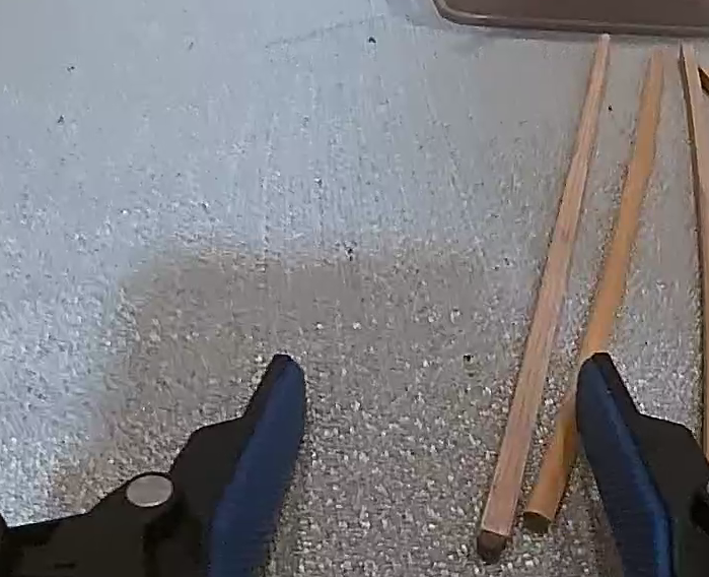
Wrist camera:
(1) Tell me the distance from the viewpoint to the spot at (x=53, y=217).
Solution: roughly 17.9cm
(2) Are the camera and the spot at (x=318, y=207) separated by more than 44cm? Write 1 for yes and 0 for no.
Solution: 0
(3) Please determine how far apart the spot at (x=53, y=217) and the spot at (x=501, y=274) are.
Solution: roughly 13.5cm
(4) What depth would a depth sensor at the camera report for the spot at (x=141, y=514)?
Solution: roughly 7.8cm
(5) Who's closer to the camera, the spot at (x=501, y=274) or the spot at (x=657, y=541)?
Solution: the spot at (x=657, y=541)
